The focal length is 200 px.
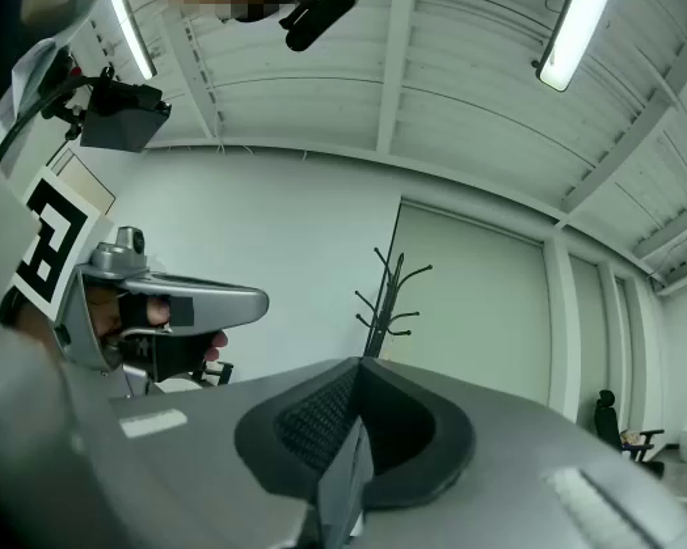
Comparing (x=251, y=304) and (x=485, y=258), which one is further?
(x=485, y=258)

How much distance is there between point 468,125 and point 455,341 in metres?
1.65

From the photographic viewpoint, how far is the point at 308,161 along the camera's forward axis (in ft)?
5.71

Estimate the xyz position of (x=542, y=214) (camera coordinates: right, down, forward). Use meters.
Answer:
(1.961, -0.588, 1.344)

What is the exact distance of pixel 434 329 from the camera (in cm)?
127.2

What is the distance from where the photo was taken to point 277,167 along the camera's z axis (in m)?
1.75

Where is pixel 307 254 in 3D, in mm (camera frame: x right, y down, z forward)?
(-251, -135, 1371)

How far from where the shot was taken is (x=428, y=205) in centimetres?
163.2

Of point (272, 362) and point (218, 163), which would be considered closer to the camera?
point (272, 362)

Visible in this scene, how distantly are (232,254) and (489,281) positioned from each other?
6.700 feet

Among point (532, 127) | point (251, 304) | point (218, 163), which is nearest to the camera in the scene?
point (251, 304)

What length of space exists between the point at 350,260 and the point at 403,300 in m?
0.47

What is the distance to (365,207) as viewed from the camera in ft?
4.88

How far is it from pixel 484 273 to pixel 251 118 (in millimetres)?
2686

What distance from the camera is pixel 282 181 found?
1.67 metres

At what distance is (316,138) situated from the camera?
1588 millimetres

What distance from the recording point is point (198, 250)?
1.48 m

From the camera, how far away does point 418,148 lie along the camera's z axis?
4.773ft

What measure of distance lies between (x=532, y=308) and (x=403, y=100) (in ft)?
6.61

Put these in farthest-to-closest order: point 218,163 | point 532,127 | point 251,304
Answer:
point 218,163, point 532,127, point 251,304

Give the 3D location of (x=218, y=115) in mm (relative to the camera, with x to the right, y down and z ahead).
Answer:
(-1444, -1706, 1657)

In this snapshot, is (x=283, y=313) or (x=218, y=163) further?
(x=218, y=163)

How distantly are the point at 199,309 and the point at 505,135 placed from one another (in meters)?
1.95
